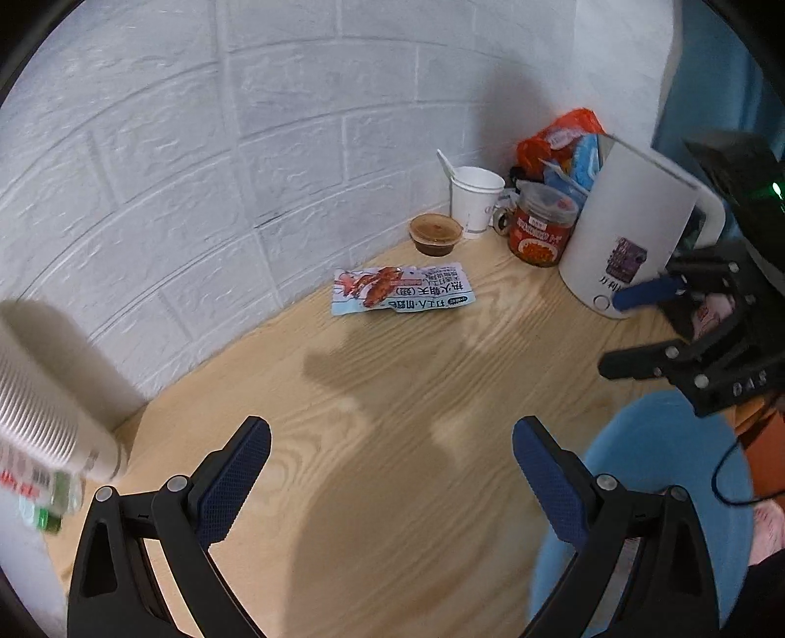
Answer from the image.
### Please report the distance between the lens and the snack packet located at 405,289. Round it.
Approx. 0.32m

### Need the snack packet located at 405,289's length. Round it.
Approx. 0.15m

